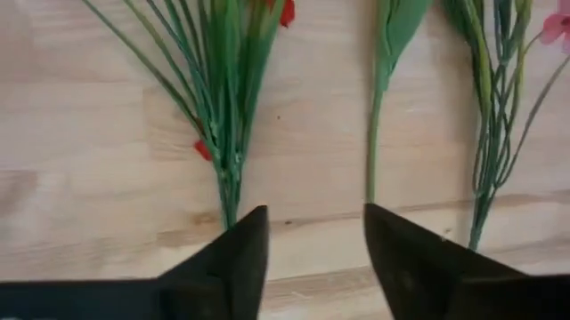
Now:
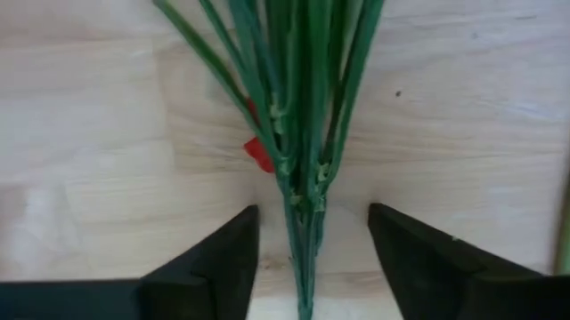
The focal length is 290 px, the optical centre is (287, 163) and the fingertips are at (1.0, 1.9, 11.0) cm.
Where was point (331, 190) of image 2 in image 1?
[243, 171]
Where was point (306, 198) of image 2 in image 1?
[229, 173]
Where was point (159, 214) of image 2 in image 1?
[137, 187]
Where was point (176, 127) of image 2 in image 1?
[152, 134]
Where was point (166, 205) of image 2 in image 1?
[142, 181]
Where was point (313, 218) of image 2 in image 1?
[233, 185]
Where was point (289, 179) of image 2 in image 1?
[220, 161]
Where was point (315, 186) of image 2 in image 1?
[234, 165]
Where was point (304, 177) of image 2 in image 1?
[228, 161]
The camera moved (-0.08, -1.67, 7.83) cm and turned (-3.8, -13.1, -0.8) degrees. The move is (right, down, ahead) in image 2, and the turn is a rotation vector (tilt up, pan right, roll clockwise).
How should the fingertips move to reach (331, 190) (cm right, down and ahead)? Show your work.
Match in image 1: (243, 171)
Lens distortion: small
Without the rotation = (243, 171) rotated by (3.8, 13.1, 0.8) degrees = (310, 152)
Disparity in y = 152 - 190 = -38 px
Pixels from centre = 152 - 163 = -11 px
Depth = (focal length * move down - pixels from centre * move ahead) / disparity = (290 * (-1.67) - (-11) * 7.83) / (-38) = (-484.3 - (-86.13)) / (-38) = -398.17 / (-38) = 10.5 cm
Right of the camera = (x - centre x) * depth / focal length = (331 - 287) * 10.5 / 290 = 1.6 cm
Down from the camera = (y - centre y) * depth / focal length = (190 - 163) * 10.5 / 290 = 1.0 cm
From the fingertips = (right, down, depth) - fingertips = (1.6, 1.0, 10.5) - (1.0, 1.9, 11.0) = (0.6, -0.9, -0.5) cm
If I closed now, would that point be between the fingertips? yes
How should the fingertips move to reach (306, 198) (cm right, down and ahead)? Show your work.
Match in image 1: (229, 173)
Lens distortion: small
Without the rotation = (229, 173) rotated by (3.8, 13.1, 0.8) degrees = (296, 153)
Disparity in y = 153 - 198 = -45 px
Pixels from centre = 153 - 163 = -10 px
Depth = (focal length * move down - pixels from centre * move ahead) / disparity = (290 * (-1.67) - (-10) * 7.83) / (-45) = (-484.3 - (-78.3)) / (-45) = -406 / (-45) = 9.0 cm
Right of the camera = (x - centre x) * depth / focal length = (306 - 287) * 9.0 / 290 = 0.6 cm
Down from the camera = (y - centre y) * depth / focal length = (198 - 163) * 9.0 / 290 = 1.1 cm
From the fingertips = (right, down, depth) - fingertips = (0.6, 1.1, 9.0) - (1.0, 1.9, 11.0) = (-0.4, -0.8, -2.0) cm
If I closed now, would that point be between the fingertips? maybe
